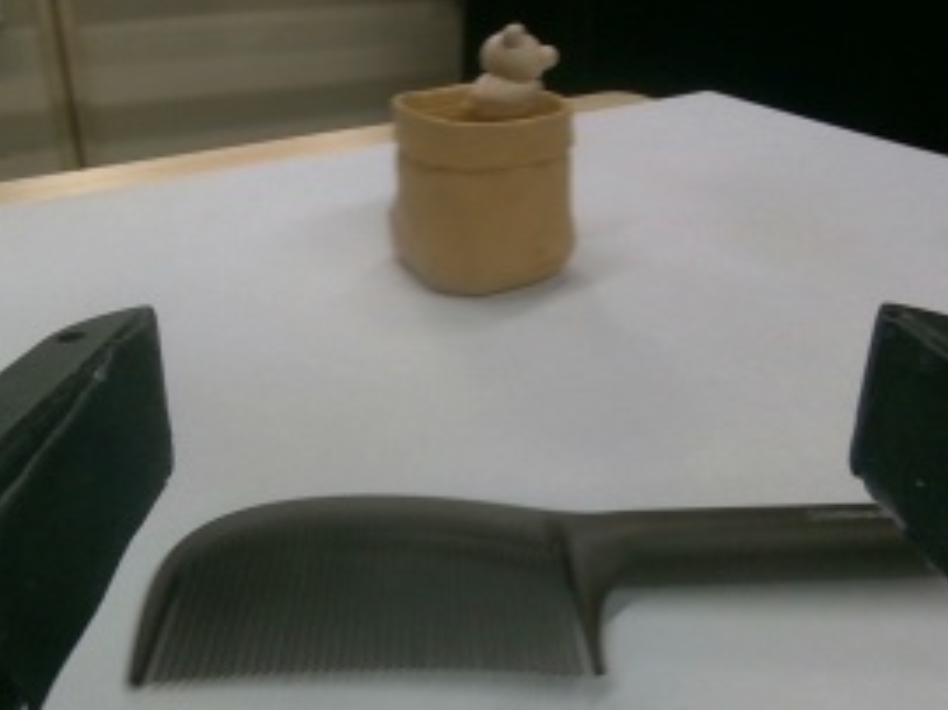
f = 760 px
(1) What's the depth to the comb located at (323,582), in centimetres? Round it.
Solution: 19 cm
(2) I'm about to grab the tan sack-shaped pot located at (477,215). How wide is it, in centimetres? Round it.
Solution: 7 cm
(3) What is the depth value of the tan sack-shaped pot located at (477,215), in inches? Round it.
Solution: 12 in
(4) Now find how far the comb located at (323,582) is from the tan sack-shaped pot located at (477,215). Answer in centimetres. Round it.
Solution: 17 cm
